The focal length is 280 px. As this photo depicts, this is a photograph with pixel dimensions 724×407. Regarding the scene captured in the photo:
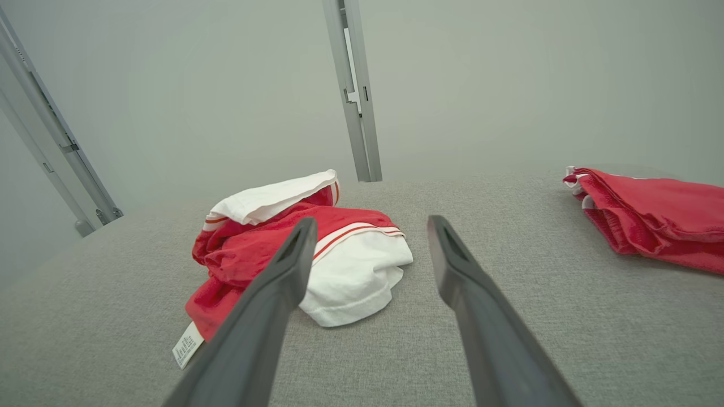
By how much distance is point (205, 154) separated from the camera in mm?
898

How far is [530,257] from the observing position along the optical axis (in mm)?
275

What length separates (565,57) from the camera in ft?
2.004

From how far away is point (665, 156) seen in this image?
66.9 centimetres

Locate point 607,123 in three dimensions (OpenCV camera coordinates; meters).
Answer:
(0.591, -0.190, 0.658)

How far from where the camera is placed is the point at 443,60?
655 millimetres

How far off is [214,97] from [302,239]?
87.5 centimetres

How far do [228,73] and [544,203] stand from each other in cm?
80.8

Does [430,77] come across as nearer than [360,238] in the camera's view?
No

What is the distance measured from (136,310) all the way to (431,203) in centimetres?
38.0

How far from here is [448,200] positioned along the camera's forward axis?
0.397 m

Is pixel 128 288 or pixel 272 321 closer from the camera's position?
pixel 272 321

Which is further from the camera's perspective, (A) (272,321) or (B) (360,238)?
(B) (360,238)

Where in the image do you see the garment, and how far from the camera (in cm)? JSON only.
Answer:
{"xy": [260, 247], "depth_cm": 26.0}

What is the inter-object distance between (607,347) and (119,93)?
47.99 inches

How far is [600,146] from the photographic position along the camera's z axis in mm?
683

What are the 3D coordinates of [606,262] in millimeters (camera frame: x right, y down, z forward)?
(227, 56, 255)

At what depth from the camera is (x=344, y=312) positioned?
23.6 centimetres
